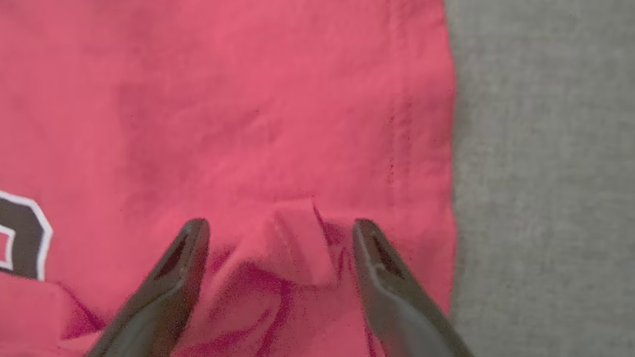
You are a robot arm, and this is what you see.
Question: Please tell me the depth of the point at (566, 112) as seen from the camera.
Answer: 108 millimetres

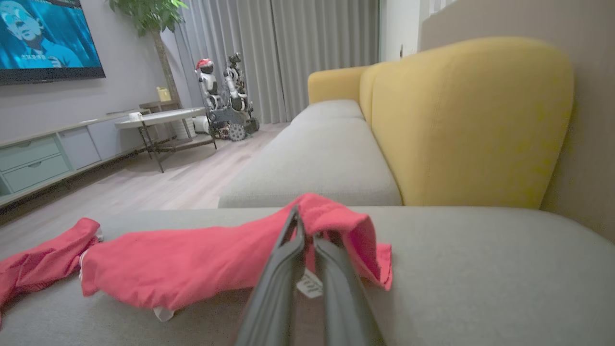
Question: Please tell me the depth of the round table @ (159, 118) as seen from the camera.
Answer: 1957 millimetres

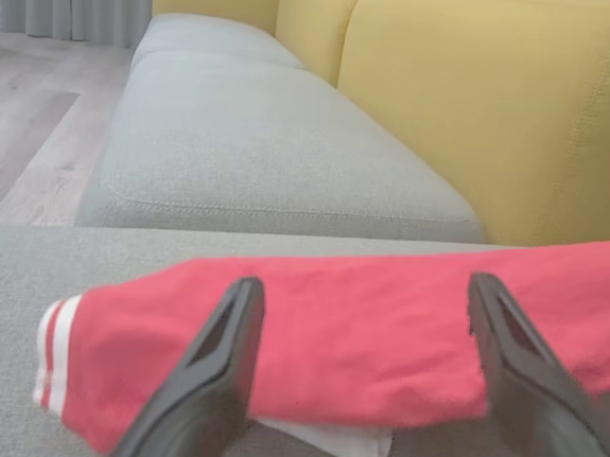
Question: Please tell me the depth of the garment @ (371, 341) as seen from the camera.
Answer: 244 millimetres

